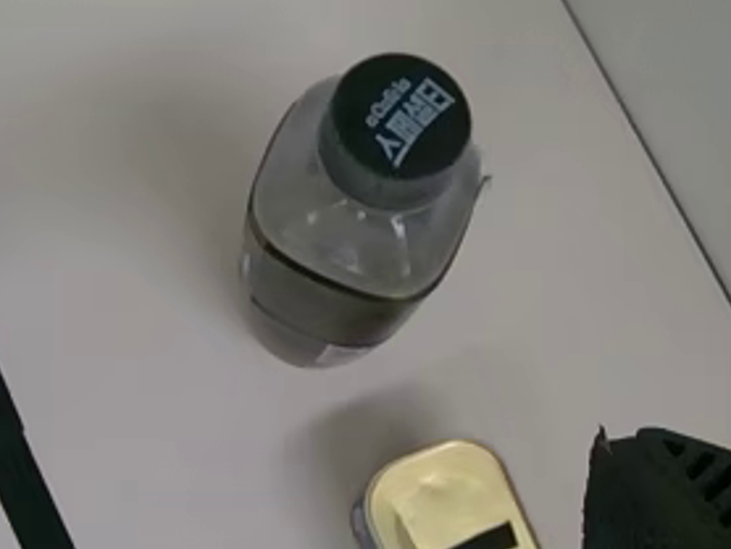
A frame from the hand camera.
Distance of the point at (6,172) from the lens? 42.9 centimeters
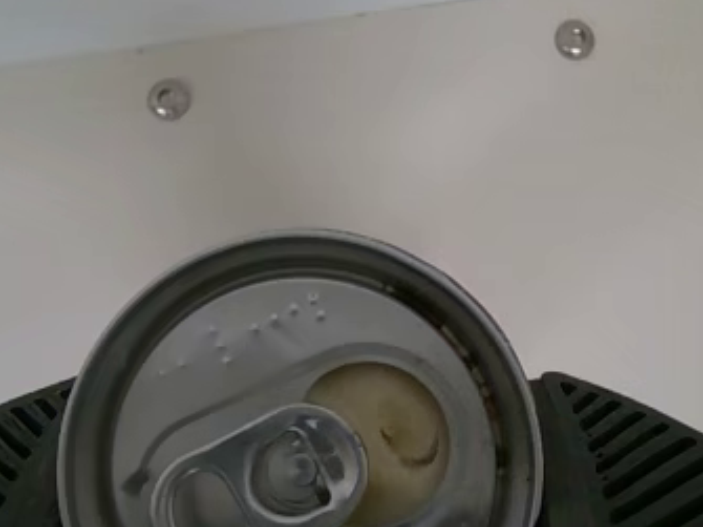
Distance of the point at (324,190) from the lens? 27.9 centimeters
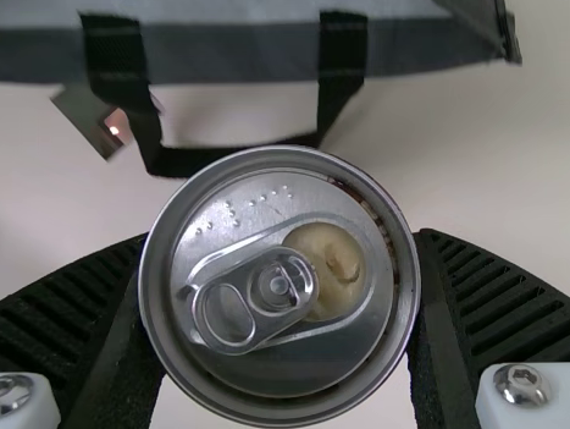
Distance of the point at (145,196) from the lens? 36.0 centimeters
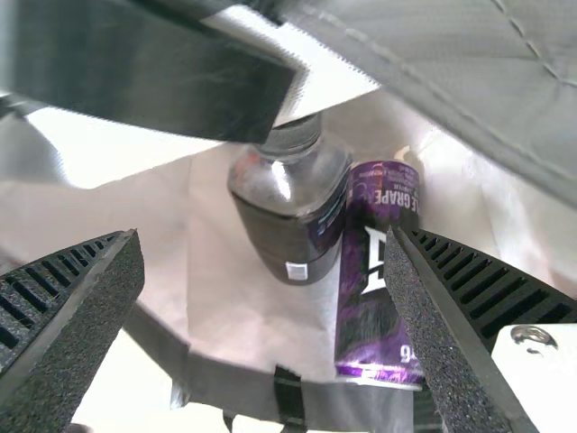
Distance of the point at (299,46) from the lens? 9.2 centimeters
